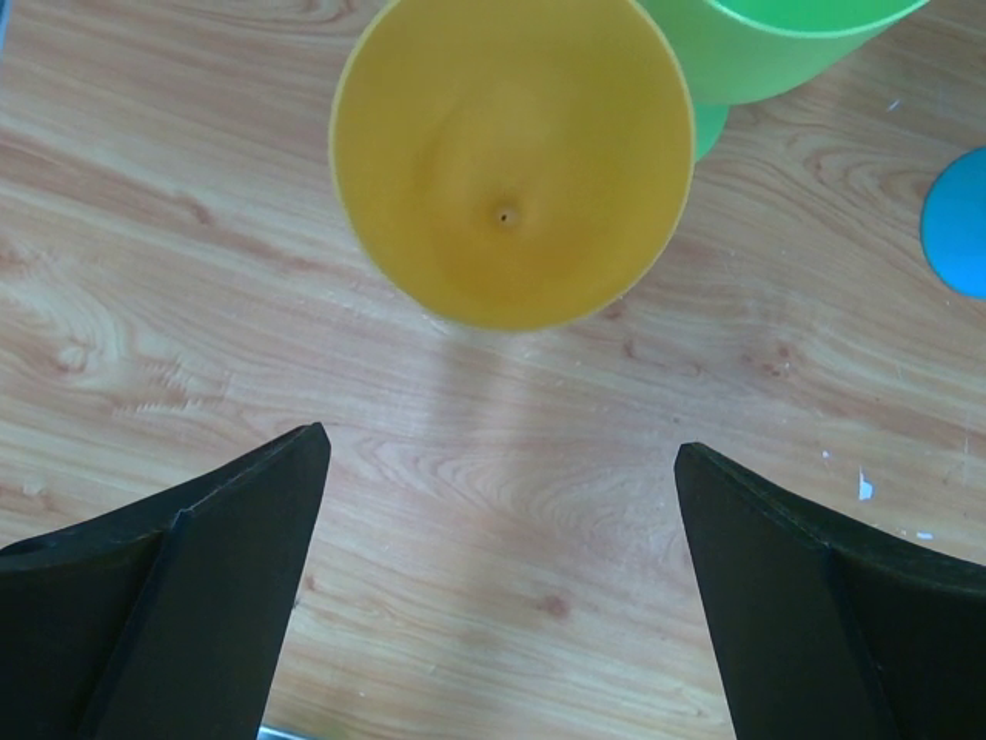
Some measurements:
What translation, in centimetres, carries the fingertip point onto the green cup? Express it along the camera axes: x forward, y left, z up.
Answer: (-0.7, -5.9, 9.6)
